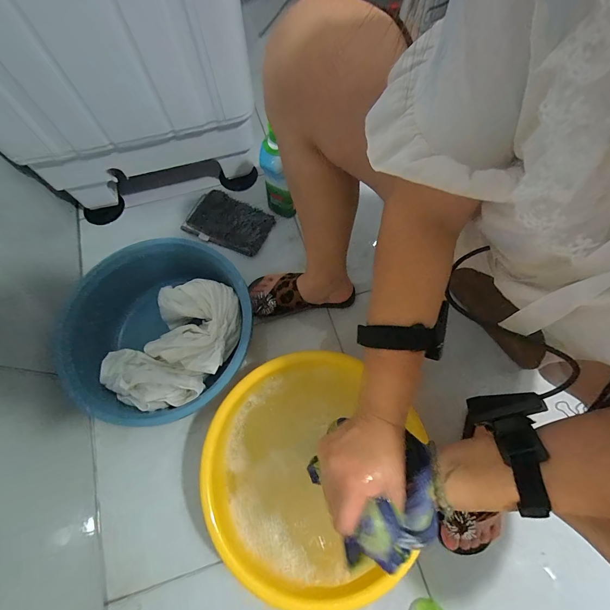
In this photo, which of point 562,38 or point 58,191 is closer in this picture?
point 562,38

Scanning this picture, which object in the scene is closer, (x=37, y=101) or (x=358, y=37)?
(x=358, y=37)

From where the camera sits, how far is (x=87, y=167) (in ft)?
2.098

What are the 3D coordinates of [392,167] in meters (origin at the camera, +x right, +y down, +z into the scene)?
(0.066, -0.104, 0.228)

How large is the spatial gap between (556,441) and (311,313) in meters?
0.484

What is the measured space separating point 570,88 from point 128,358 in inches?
25.60

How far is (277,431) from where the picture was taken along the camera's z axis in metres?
0.531

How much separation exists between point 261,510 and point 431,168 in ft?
1.736

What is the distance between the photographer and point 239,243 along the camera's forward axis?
744mm

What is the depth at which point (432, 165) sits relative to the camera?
21.3 cm

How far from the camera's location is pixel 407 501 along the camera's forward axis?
28.3cm

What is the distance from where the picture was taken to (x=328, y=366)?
54.0 centimetres

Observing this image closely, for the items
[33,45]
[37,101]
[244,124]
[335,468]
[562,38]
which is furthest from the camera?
[244,124]

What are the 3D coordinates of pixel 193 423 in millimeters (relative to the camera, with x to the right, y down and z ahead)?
(-219, 234, 597)

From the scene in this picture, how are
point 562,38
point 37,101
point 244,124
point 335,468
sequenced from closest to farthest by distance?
point 562,38, point 335,468, point 37,101, point 244,124

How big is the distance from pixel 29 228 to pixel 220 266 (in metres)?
0.449

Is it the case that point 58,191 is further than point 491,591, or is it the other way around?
point 58,191

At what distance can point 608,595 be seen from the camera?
51.5cm

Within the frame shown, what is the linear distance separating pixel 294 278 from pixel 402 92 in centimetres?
43.5

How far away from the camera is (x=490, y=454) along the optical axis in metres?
0.294

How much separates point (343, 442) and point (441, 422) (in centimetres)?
40.6

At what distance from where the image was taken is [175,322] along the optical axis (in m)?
0.665

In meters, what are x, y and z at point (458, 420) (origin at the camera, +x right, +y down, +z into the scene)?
(0.313, 0.236, 0.619)
